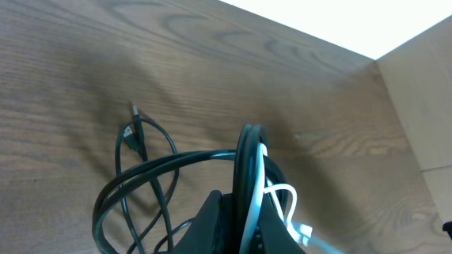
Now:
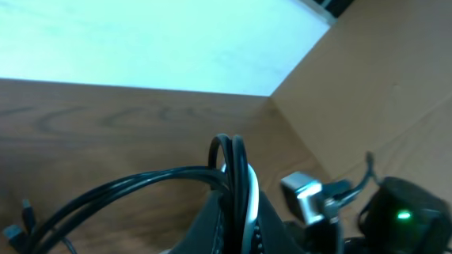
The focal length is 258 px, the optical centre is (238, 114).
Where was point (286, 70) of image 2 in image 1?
[411, 32]
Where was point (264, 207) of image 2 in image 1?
on the gripper
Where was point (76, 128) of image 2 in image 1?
[192, 33]
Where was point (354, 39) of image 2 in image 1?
out of view
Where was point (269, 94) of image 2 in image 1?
[376, 58]
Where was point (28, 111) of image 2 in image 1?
[156, 5]
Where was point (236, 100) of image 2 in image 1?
[340, 52]
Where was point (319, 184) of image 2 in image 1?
moved
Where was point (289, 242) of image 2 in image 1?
on the gripper
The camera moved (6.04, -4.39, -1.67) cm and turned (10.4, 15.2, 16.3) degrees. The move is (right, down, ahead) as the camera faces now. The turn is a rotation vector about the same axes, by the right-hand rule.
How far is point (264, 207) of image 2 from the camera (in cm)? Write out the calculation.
In image 1: it moves with the camera, so can't triangulate
Depth by eye ≈ 7.7 cm
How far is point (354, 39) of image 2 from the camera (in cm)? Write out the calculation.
In image 1: out of view, so can't triangulate
Depth by eye ≈ 84.9 cm
